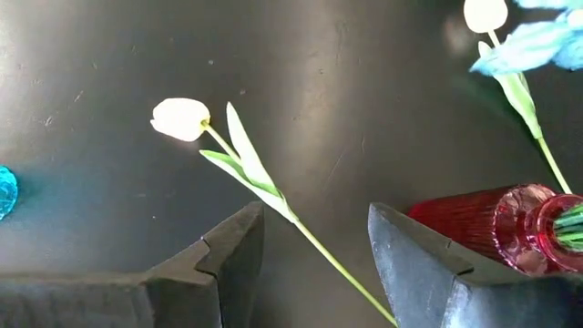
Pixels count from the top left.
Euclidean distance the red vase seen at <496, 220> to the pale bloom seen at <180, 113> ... 10 inches.
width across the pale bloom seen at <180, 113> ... 2 inches.
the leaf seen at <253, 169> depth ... 10 inches.
